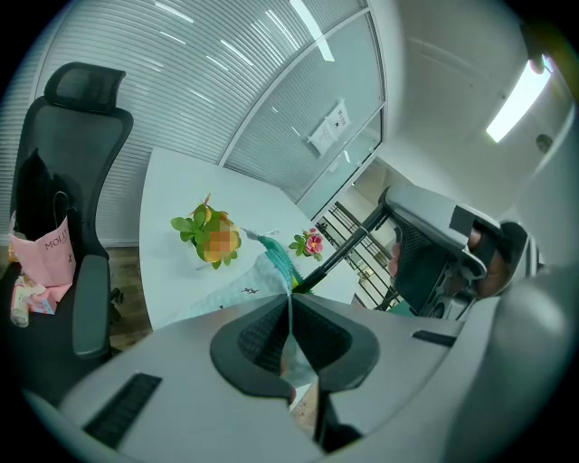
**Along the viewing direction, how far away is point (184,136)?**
0.497 meters

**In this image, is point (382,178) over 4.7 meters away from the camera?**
no

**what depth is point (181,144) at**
0.514 meters

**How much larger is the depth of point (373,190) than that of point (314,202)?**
1.160 meters

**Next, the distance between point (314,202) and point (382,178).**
2.316 meters

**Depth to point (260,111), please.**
0.642 meters

